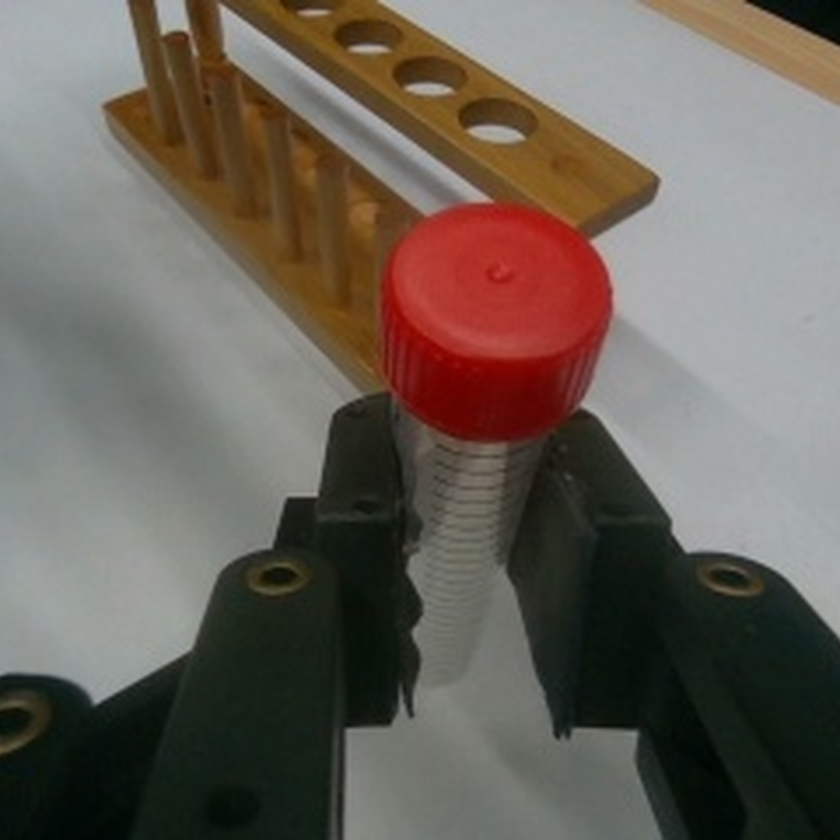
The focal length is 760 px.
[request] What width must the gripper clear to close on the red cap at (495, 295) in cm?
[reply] A gripper closing on the red cap at (495, 295) needs an opening of about 1.9 cm.
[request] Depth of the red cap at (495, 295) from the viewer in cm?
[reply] The scene depth at the red cap at (495, 295) is 6.4 cm.
